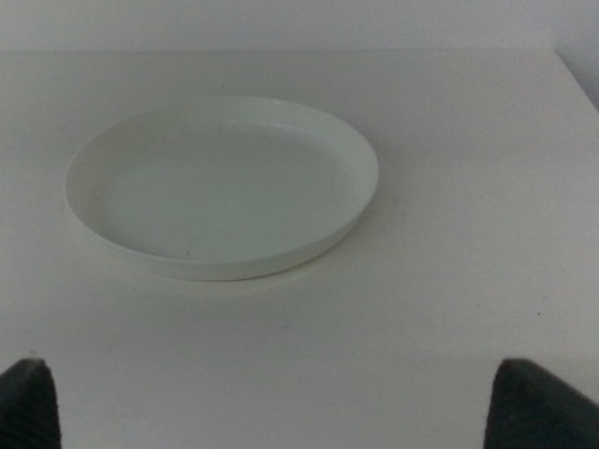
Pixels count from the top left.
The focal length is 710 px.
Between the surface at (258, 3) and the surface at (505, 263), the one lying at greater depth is the surface at (258, 3).
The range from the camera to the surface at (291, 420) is 0.290 m.
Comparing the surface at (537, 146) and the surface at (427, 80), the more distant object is the surface at (427, 80).
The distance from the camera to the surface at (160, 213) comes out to 0.403 m.
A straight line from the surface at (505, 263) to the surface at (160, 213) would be 0.189 m long.
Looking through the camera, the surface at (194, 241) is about 0.382 m away.
